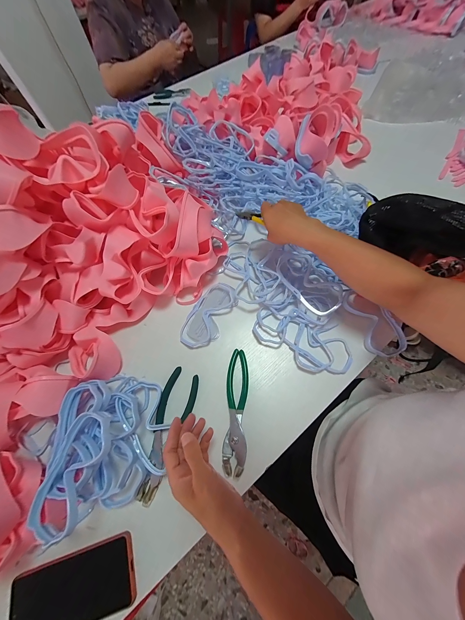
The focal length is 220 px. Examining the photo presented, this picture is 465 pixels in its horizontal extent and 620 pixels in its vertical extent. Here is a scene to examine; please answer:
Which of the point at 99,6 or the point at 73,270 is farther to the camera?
the point at 99,6

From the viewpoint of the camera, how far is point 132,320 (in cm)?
46.2

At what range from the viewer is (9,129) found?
321 mm

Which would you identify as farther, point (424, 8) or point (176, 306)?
point (424, 8)

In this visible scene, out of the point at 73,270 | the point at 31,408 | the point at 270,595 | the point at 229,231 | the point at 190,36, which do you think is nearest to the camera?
the point at 270,595

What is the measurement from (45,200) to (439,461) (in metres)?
0.67

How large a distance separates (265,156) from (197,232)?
0.33m

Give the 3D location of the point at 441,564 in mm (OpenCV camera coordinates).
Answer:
(156, 190, 164)

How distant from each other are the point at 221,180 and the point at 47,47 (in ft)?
5.23

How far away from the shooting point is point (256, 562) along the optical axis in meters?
0.23

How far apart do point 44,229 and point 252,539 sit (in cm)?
51.7

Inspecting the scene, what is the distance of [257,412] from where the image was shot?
41.1cm

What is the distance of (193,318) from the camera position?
46.3 cm

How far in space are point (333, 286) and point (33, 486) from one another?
0.59 m

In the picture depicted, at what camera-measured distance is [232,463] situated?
1.176 ft

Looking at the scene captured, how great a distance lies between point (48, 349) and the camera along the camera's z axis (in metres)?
0.41

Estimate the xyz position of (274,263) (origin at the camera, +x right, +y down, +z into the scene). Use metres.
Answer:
(0.098, -0.108, 0.508)

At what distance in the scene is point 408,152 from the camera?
0.81 metres

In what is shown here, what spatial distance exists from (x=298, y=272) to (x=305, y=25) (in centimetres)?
133.2

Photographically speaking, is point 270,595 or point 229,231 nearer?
point 270,595

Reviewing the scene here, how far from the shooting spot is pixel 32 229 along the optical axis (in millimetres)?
346

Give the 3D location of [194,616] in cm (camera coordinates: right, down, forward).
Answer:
(-14.3, 114.3, 81.9)

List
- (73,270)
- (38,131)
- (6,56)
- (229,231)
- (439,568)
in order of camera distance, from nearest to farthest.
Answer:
(439,568) < (73,270) < (229,231) < (38,131) < (6,56)
